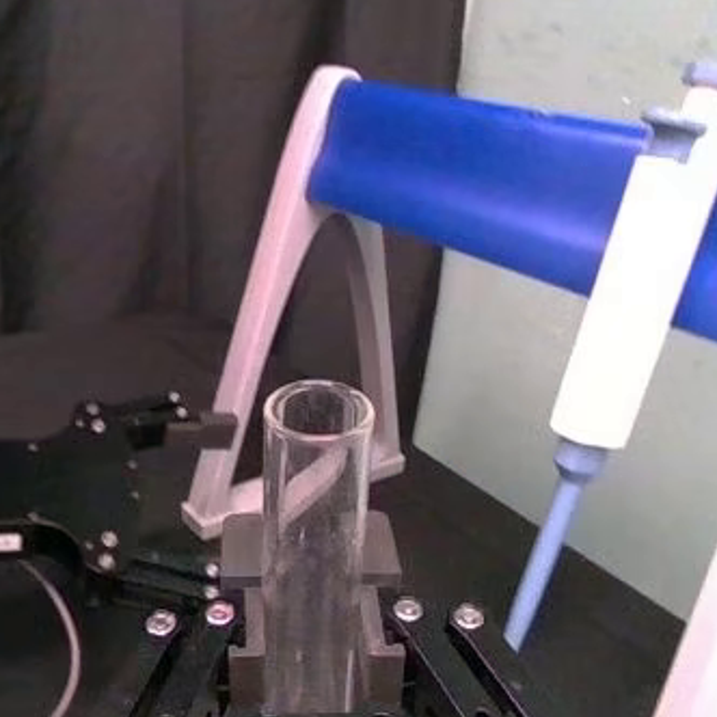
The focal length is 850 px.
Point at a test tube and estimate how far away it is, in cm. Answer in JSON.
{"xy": [316, 469], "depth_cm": 13.0}
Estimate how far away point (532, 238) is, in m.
0.36
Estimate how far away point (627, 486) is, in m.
0.84
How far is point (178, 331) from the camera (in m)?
0.84
